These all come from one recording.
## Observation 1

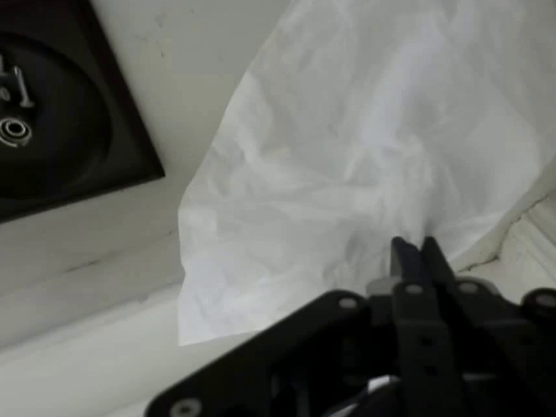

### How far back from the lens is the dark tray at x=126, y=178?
0.292m

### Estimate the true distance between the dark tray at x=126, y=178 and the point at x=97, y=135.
0.031m

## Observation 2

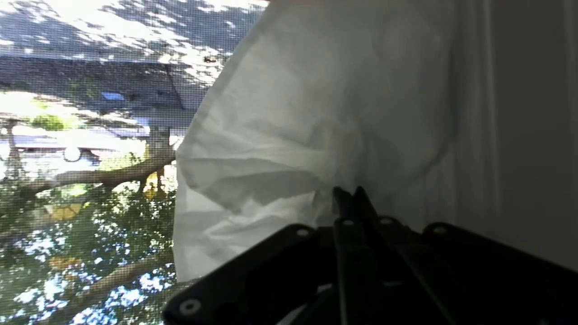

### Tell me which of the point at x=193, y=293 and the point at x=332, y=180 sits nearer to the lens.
the point at x=193, y=293

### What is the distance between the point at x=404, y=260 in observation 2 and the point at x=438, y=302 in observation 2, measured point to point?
0.019m

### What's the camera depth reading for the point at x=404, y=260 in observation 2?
0.097m

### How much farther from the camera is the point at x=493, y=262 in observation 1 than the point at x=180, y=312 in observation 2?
0.219m

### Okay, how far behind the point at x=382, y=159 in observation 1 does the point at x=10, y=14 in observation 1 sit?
0.066m

